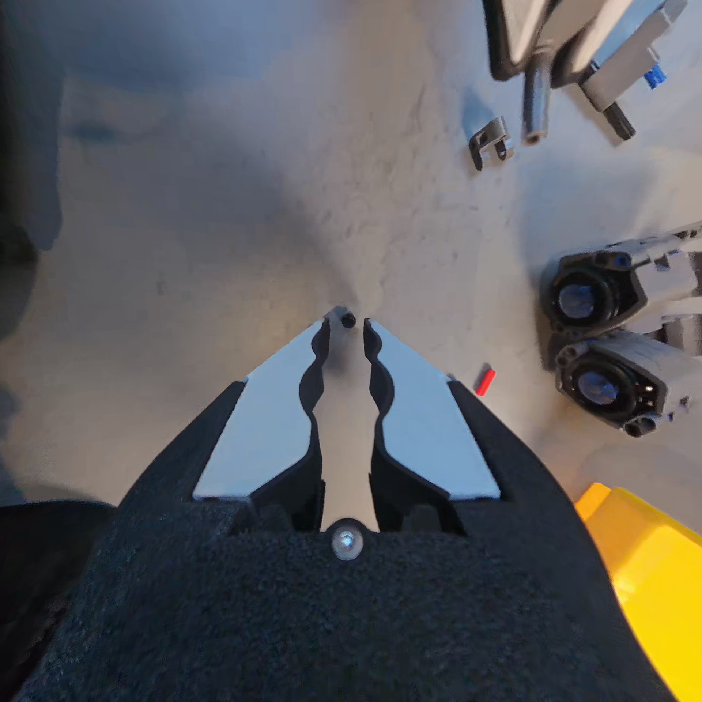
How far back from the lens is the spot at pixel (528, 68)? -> About 2.4in from the camera.
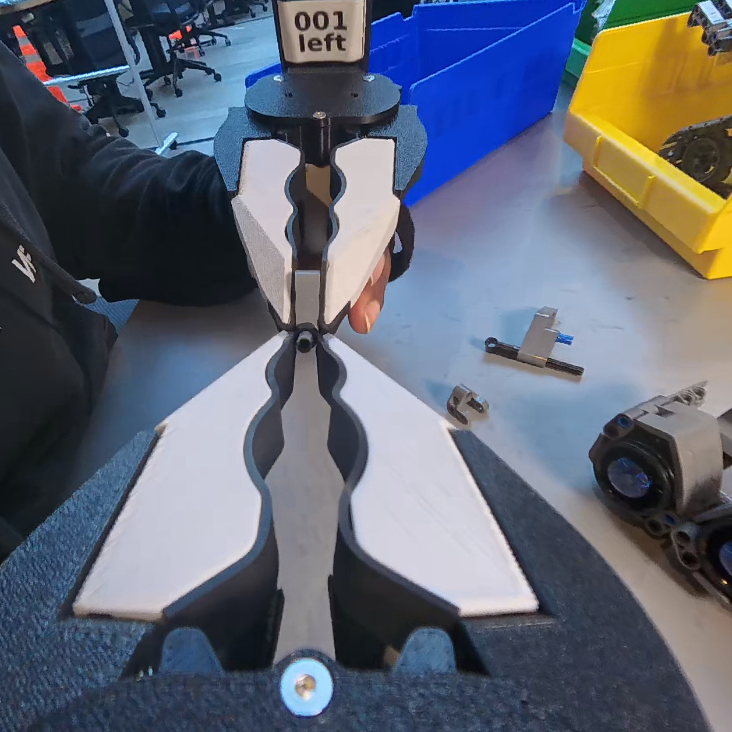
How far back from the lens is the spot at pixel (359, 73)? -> About 9.3in from the camera.
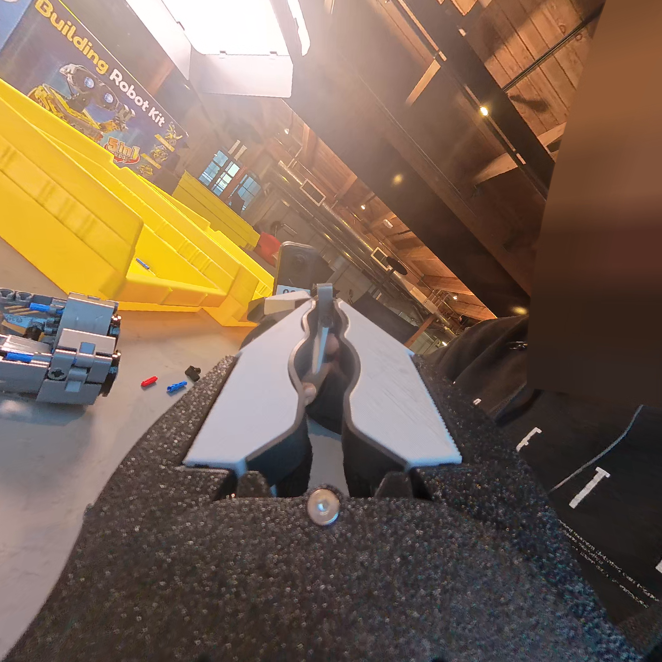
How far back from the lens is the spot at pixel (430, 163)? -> About 142.3in from the camera.
